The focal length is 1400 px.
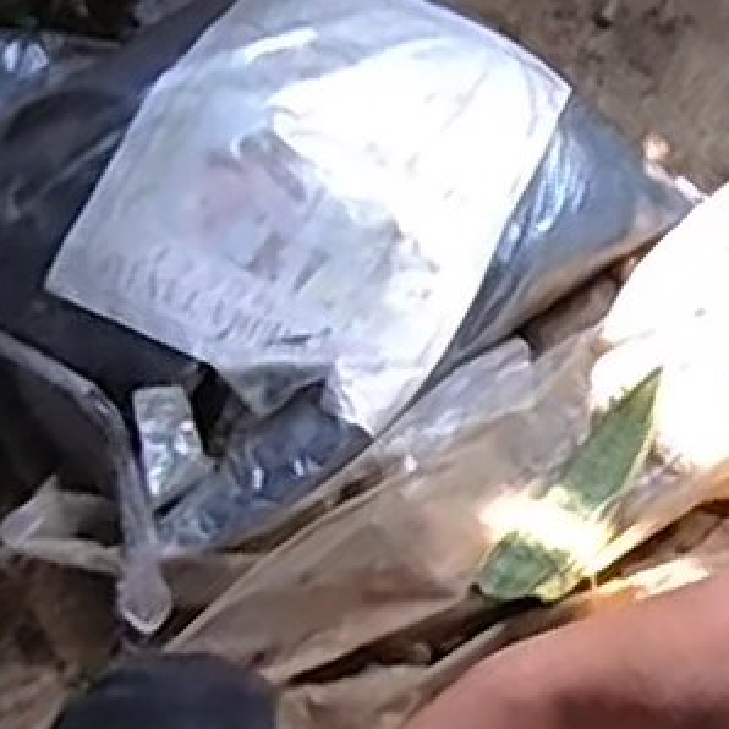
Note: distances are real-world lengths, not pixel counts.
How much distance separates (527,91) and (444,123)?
0.06 m

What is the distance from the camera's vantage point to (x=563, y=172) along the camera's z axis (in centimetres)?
82.8

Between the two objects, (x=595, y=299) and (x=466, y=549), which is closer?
(x=466, y=549)

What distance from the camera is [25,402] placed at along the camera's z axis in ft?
2.48

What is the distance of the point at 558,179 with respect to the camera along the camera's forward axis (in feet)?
2.70

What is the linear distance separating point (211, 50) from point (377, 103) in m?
0.10

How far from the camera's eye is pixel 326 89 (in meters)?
0.82

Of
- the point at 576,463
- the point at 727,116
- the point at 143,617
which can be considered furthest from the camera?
the point at 727,116

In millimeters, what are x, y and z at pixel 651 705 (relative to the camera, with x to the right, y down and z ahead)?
(75, 89, 356)

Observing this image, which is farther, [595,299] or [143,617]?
[595,299]

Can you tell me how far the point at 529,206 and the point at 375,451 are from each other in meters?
0.18

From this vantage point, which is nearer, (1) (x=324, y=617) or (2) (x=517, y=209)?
(1) (x=324, y=617)

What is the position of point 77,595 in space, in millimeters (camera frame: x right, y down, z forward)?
(-144, 118, 735)

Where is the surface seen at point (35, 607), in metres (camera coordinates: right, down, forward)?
(-0.164, 0.124, 0.734)

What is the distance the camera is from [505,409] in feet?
2.50

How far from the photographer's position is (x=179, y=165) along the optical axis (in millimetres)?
774

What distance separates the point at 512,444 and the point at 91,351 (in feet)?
0.74

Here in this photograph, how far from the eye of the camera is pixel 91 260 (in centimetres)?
76.0

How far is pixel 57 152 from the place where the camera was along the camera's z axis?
775mm

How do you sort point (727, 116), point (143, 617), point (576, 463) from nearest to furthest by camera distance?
point (143, 617) < point (576, 463) < point (727, 116)

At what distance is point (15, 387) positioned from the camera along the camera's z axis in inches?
29.85

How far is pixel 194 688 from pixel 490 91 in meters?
0.39

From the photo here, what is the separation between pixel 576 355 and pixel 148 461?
0.25 meters
